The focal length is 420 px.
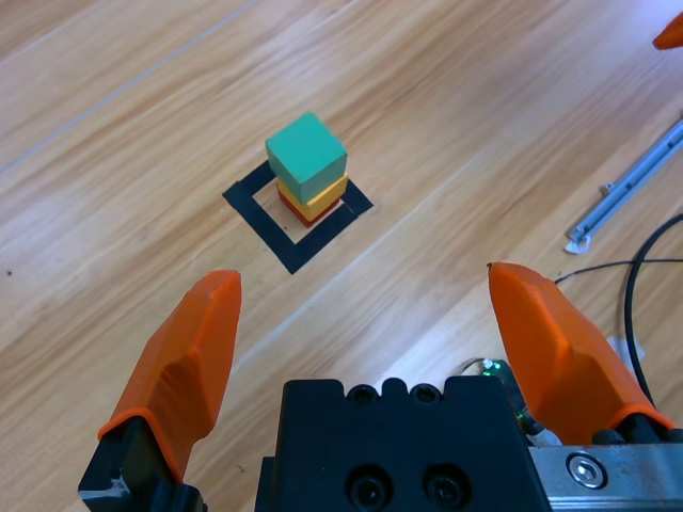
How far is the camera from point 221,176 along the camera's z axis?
0.400 metres

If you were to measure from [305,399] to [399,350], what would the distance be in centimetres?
30.3

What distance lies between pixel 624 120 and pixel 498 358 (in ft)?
0.950

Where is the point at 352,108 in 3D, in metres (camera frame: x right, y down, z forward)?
(0.012, -0.153, 0.423)

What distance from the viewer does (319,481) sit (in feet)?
0.209

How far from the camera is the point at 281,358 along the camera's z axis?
0.364 m

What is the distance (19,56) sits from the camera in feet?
1.378

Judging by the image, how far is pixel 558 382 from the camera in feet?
0.322

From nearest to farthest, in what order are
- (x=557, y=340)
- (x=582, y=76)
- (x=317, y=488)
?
(x=317, y=488), (x=557, y=340), (x=582, y=76)

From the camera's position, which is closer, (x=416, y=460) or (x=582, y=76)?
(x=416, y=460)

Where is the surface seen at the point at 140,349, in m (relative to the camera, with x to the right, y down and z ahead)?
(-0.173, 0.078, 0.361)

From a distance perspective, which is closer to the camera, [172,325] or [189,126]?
[172,325]

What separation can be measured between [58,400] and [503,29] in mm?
566

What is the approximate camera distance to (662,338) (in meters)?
0.382

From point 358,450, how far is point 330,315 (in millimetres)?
307

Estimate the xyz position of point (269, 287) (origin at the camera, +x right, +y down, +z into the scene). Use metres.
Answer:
(-0.064, 0.025, 0.378)

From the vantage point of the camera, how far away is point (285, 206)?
0.396 m

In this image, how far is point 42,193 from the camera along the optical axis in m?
0.389

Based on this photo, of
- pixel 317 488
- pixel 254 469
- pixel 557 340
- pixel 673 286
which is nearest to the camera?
pixel 317 488

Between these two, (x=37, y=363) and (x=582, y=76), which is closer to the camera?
(x=37, y=363)

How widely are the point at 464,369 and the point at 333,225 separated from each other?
6.88 inches

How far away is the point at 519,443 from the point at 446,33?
1.564 feet

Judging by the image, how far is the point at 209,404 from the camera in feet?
0.333
